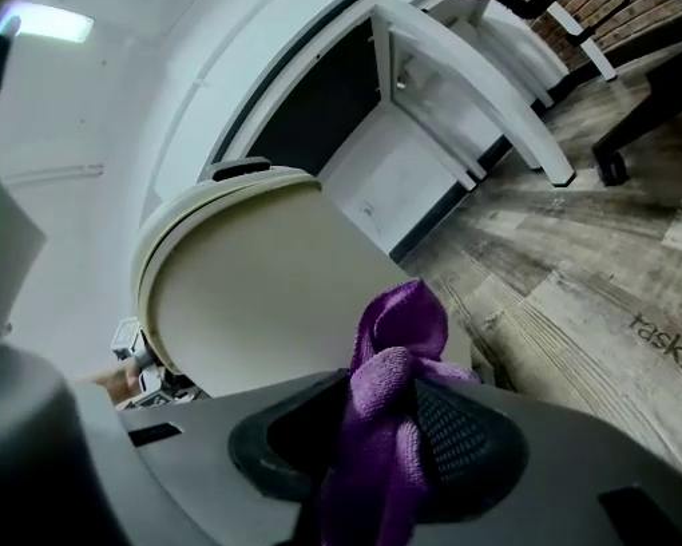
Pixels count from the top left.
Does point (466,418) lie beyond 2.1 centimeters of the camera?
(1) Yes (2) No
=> 1
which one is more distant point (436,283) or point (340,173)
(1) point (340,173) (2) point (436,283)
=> 1
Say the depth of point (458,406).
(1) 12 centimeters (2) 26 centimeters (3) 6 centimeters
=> 3
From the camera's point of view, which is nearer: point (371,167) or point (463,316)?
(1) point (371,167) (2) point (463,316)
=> 2
